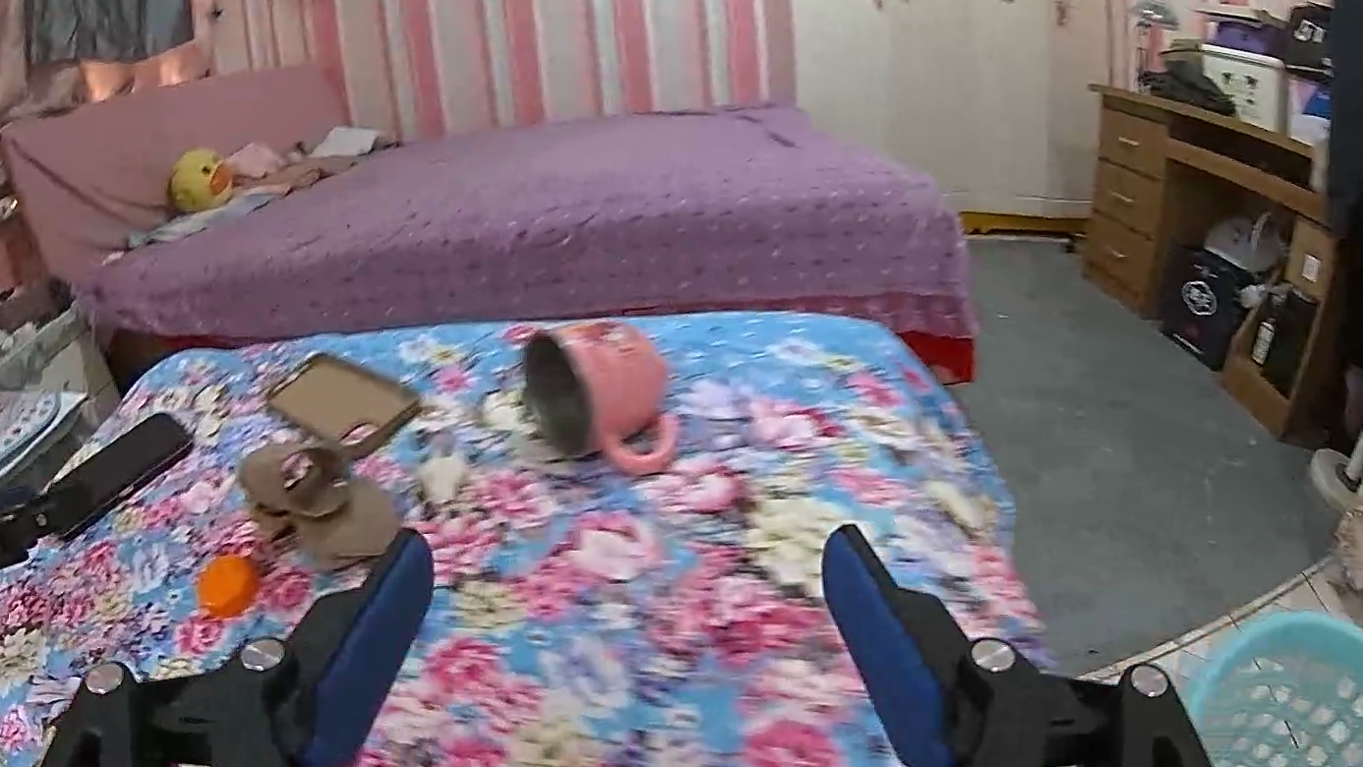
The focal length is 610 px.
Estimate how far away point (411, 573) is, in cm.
10.3
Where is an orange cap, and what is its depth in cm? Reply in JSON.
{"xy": [226, 584], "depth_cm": 26.2}
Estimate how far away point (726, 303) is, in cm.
102.5
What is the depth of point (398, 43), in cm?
255.8
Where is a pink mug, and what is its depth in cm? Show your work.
Pixel: (592, 376)
Edge pixels: (584, 322), (609, 460)
Span in pixels = √((609 − 584)² + (460 − 322)²) = 140 px
Physical span ≈ 7.9 cm
Distance = focal length × physical span / span in pixels = 610 × 7.9 / 140 = 34.4 cm
